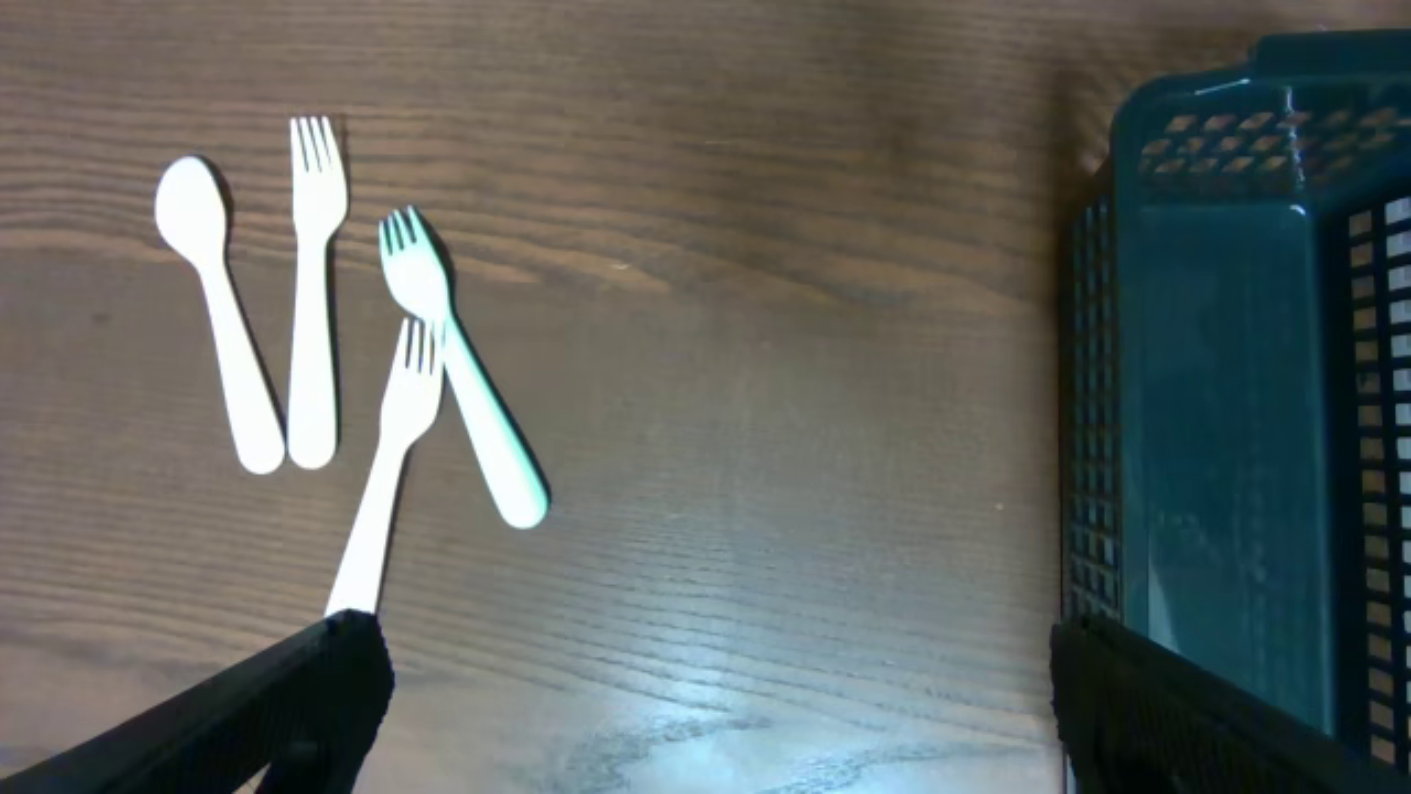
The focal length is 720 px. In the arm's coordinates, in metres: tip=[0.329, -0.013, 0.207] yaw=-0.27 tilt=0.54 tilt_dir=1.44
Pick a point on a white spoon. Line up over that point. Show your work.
White spoon: at (217, 309)
Where the gripper would land: (748, 518)
Error right in the image ~ -0.256 m
Error up in the image ~ 0.094 m
Image right, in the arm's axes = (cos(yaw), sin(yaw)) = (cos(-0.27), sin(-0.27)) = (0.964, -0.267)
Image up, in the arm's axes = (-sin(yaw), cos(yaw)) = (0.267, 0.964)
Move = error right * image right + error up * image up = -0.256 * (0.964, -0.267) + 0.094 * (0.267, 0.964) = (-0.222, 0.159) m
New position = tip + move = (0.329, -0.013) + (-0.222, 0.159) = (0.107, 0.146) m
Distance to move = sqrt((-0.222)**2 + 0.159**2) = 0.273 m
Lined up to begin with (within 0.02 m)? 0.273 >= 0.02, so no
